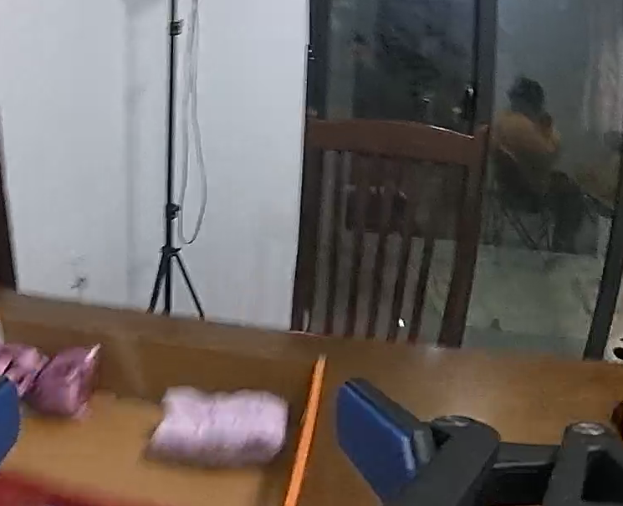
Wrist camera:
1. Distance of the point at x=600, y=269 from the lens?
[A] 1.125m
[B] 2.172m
[B]
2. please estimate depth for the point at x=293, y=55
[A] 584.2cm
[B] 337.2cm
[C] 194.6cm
[C]
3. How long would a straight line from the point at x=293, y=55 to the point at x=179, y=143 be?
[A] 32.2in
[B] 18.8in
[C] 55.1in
[B]
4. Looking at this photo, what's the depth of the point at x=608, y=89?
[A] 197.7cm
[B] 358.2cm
[A]
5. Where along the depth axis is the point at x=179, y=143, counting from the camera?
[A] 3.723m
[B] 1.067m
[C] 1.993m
[C]
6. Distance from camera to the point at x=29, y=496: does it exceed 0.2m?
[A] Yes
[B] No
[A]
